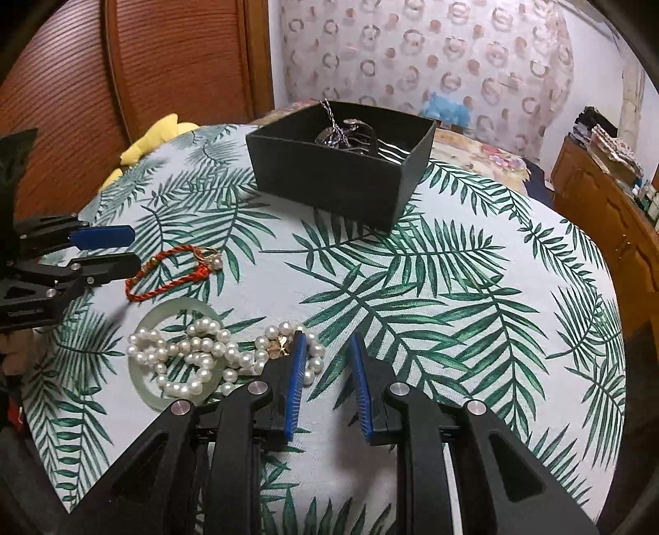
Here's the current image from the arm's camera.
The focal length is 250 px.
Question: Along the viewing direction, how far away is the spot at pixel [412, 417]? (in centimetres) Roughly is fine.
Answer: Estimated at 6 centimetres.

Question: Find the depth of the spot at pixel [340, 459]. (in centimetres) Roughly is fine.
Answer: Somewhere near 10 centimetres.

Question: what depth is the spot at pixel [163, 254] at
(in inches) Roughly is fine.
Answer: Somewhere near 7 inches.

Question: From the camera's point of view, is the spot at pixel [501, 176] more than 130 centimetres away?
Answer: No

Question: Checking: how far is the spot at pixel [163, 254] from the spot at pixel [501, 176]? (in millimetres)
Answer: Straight line: 1157 millimetres.

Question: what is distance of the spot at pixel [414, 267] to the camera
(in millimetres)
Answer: It's 161 millimetres away.

